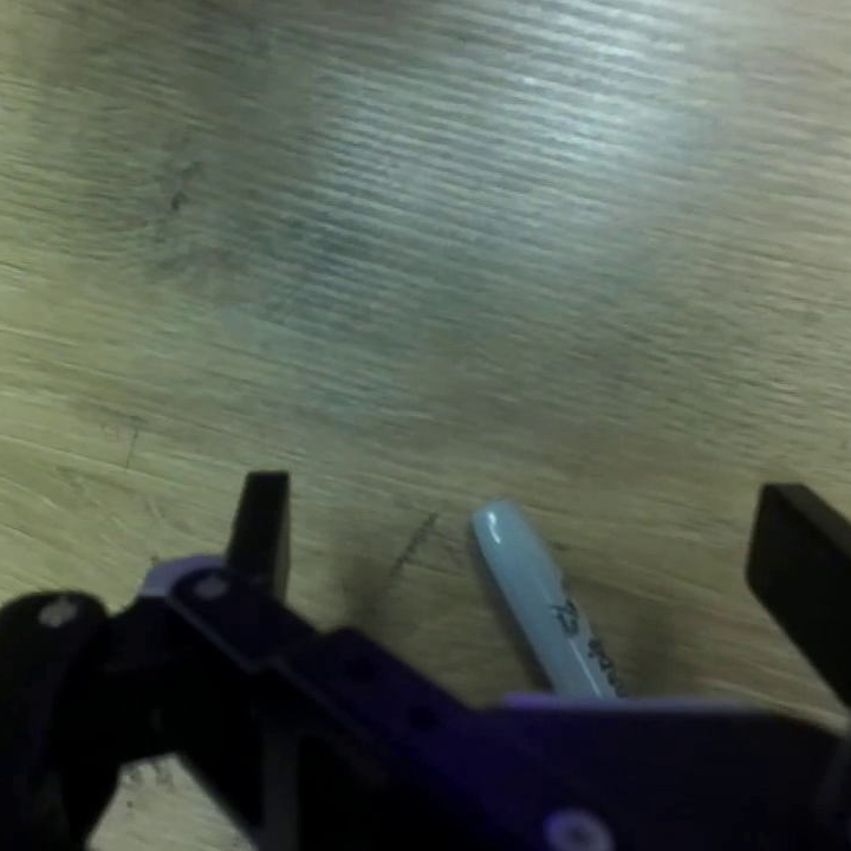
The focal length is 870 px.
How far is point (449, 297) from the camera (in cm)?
23.5
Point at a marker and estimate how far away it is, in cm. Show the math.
Location: (520, 565)
Edges: (515, 621), (565, 592)
Size in the image = √((565 - 515)² + (621 - 592)²) = 58 px
Real size ≈ 1.4 cm
Depth = focal length × real size / size in the image = 870 × 1.4 / 58 = 21.0 cm
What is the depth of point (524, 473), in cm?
23.3
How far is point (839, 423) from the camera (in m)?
0.222
